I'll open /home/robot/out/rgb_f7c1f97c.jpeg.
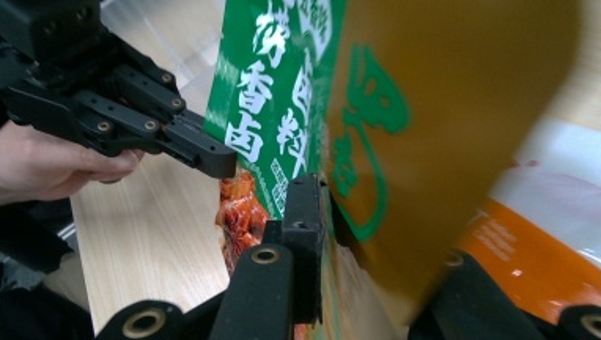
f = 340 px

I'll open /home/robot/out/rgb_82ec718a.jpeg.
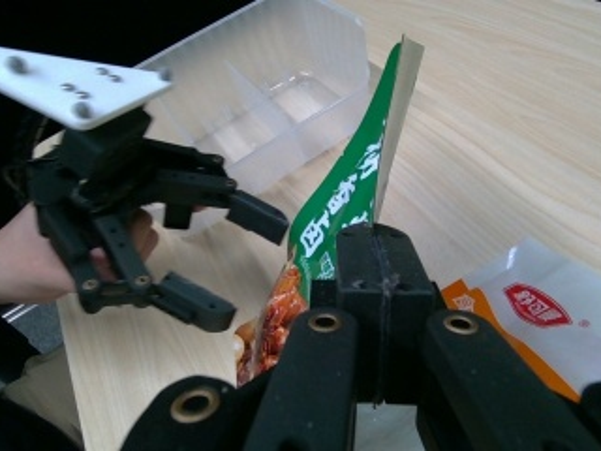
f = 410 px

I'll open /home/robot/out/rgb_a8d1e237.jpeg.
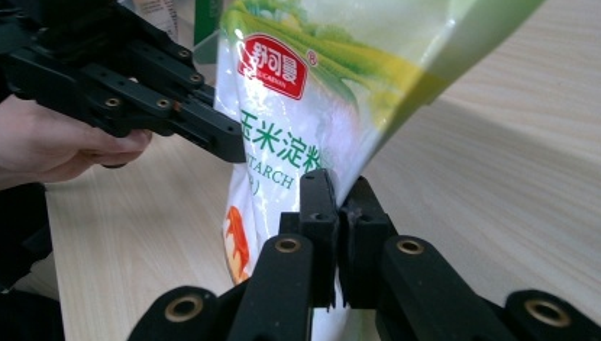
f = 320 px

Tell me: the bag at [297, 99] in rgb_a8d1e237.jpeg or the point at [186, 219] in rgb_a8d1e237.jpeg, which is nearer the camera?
the bag at [297, 99] in rgb_a8d1e237.jpeg
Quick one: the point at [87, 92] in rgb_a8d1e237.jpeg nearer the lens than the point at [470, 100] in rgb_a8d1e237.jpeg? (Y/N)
Y
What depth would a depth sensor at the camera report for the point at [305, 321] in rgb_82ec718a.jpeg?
about 2.8 in
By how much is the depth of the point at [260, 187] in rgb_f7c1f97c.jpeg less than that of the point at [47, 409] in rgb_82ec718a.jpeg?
9.1 in
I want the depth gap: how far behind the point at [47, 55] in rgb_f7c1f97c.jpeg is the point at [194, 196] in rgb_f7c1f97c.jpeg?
about 4.4 in
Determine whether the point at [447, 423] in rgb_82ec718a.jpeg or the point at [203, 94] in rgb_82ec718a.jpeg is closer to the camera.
the point at [447, 423] in rgb_82ec718a.jpeg
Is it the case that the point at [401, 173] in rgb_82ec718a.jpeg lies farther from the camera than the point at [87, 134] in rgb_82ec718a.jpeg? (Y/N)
Y
